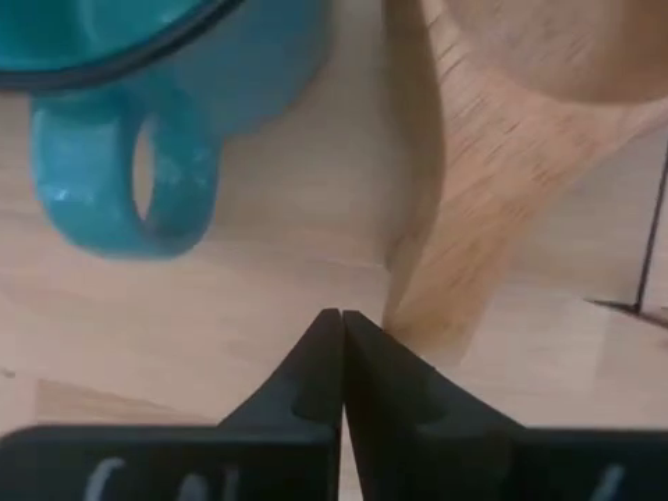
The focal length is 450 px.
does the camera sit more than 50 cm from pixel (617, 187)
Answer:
no
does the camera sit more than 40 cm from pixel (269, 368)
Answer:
no
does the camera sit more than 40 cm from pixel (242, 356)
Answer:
no
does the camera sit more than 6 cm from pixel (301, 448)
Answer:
no
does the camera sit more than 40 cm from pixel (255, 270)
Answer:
no
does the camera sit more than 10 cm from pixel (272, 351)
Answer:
yes
